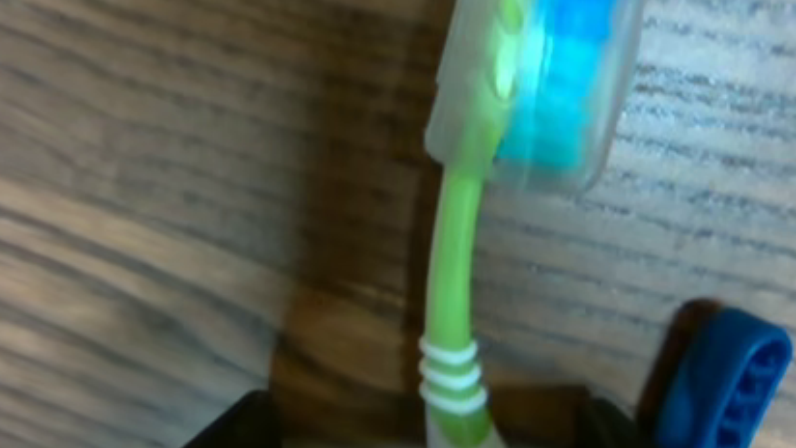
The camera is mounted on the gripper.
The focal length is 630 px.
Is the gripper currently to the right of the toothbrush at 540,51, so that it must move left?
No.
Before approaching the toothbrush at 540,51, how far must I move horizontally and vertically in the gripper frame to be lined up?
Right by 0.014 m and up by 0.055 m.
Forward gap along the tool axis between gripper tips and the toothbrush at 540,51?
0.007 m.
